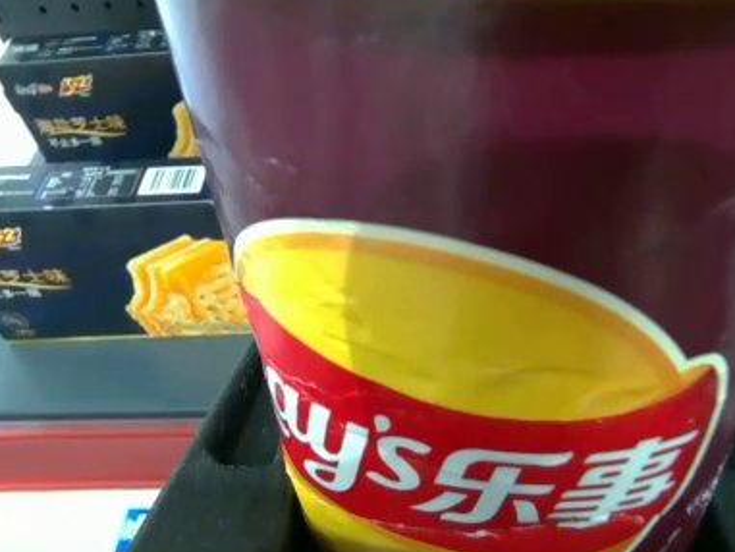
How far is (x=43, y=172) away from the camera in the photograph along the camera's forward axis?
1.063ft

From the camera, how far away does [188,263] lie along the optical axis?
1.086 feet

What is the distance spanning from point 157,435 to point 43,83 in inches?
9.08

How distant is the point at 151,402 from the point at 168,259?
85 mm

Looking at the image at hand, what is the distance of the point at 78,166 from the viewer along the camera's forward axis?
1.060 feet

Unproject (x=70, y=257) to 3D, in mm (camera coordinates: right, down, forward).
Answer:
(-148, -9, 330)

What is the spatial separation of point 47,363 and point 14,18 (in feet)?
0.920

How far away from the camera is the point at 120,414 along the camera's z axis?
35.4cm

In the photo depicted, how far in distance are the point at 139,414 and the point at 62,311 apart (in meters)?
0.073

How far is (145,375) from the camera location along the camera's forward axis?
1.208 ft

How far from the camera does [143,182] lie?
0.311m

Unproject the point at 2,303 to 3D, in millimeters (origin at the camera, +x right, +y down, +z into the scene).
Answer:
(-200, 16, 363)

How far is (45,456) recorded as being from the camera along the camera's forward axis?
0.360 m

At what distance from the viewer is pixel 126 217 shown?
308 millimetres

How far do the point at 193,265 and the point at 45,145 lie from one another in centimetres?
19.0

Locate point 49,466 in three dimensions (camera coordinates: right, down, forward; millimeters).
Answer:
(-178, 107, 363)

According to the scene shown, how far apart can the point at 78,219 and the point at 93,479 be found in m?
0.155

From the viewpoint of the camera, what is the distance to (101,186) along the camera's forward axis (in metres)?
0.312
